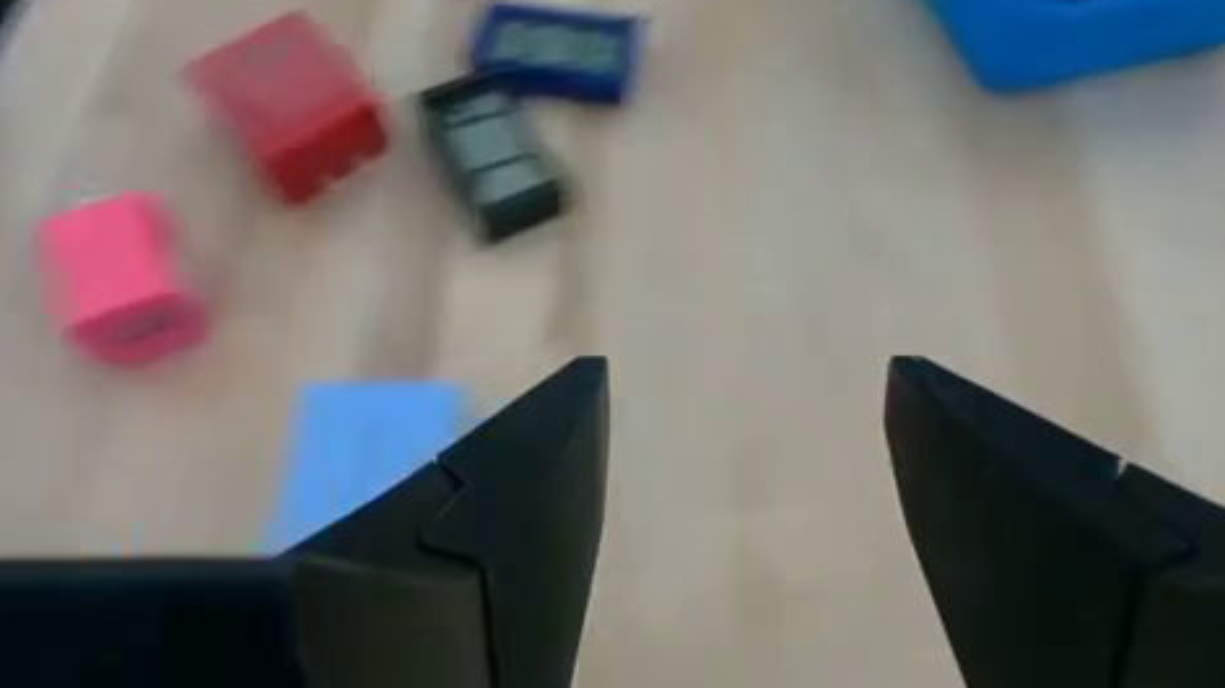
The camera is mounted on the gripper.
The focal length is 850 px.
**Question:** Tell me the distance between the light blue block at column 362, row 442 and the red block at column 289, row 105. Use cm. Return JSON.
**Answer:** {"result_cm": 12.2}

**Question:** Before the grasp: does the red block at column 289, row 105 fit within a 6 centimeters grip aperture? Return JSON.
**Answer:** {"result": true}

